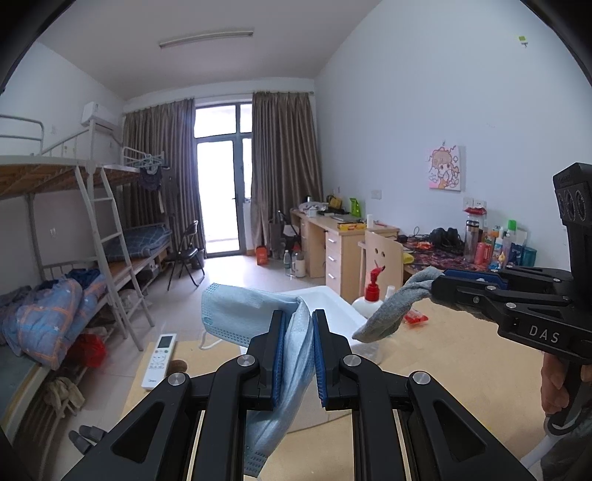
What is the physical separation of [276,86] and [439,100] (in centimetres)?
295.7

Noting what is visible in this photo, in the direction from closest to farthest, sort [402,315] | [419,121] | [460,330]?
1. [402,315]
2. [460,330]
3. [419,121]

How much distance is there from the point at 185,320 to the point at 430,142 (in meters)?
2.472

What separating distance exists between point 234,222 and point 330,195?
1.662 meters

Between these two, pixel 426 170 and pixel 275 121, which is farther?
pixel 275 121

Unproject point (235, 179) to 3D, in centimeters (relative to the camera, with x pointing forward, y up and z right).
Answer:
(344.0, 126.3, -101.7)

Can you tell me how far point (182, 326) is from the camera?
1751 mm

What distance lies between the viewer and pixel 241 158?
337.0 cm

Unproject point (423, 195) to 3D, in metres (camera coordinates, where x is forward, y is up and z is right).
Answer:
(1.455, 0.459, 0.927)

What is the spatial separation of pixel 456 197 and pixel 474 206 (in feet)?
0.504

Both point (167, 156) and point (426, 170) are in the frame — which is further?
point (167, 156)

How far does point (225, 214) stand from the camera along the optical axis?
11.763ft

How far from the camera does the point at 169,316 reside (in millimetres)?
1892

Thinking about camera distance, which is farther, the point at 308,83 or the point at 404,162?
the point at 308,83

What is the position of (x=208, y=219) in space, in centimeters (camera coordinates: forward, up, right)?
(352.9, 62.4, -147.8)

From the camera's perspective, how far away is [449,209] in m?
1.231

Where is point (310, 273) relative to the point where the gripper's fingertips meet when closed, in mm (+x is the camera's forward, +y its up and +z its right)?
(2605, -151, 151)

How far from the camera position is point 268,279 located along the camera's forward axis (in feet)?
9.038

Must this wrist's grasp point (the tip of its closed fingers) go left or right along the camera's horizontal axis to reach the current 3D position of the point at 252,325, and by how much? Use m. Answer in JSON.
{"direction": "left", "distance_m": 0.026}

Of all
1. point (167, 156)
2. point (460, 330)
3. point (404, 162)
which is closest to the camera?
point (460, 330)

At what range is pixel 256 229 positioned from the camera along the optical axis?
3.559 meters

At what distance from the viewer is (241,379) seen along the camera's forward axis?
70mm

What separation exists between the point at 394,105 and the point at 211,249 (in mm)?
3328

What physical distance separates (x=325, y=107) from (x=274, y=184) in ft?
4.847

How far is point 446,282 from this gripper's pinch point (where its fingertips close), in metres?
0.107

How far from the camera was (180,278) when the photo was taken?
2783 millimetres

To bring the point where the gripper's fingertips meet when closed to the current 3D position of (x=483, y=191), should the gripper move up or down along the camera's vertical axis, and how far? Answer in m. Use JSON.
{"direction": "up", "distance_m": 0.411}
